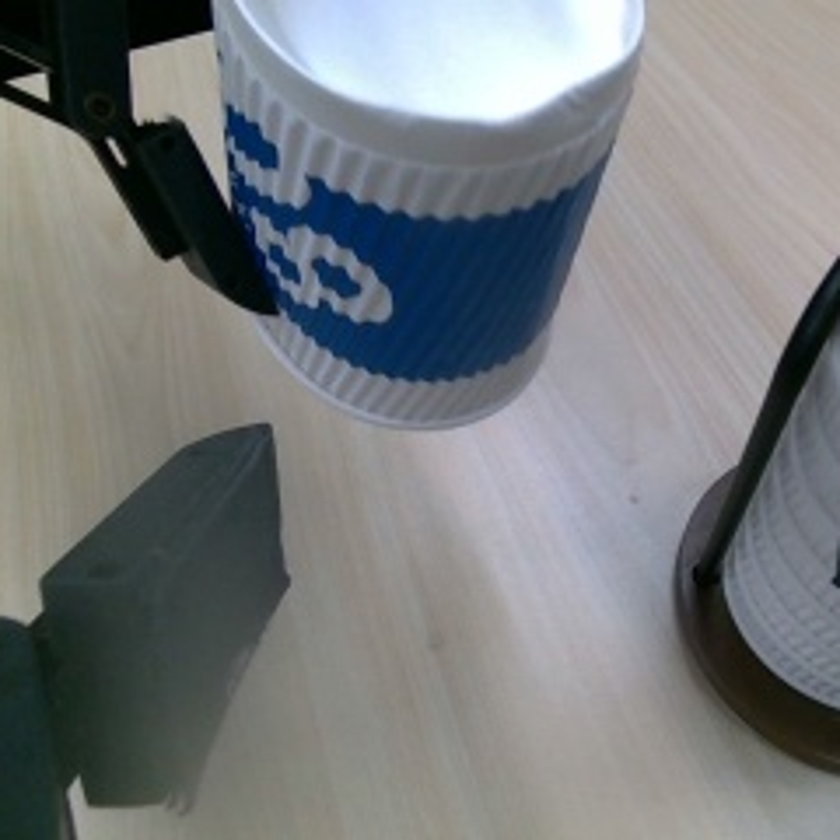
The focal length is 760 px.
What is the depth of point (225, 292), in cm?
14.6
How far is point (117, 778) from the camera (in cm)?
6.8
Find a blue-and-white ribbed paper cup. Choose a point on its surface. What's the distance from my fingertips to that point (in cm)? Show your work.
Where the fingertips would meet: at (551, 462), depth ≈ 11.2 cm
Blue-and-white ribbed paper cup: at (425, 113), depth ≈ 9.3 cm
Forward = object depth - fingertip depth = 9.3 - 11.2 = -1.9 cm
Right of the fingertips ≈ -1.7 cm
Down from the fingertips ≈ -4.4 cm
Distance = √(forward² + right² + down²) = √((-1.9)² + (-1.7)² + (-4.4)²) = 5.1 cm
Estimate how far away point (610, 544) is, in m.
0.262
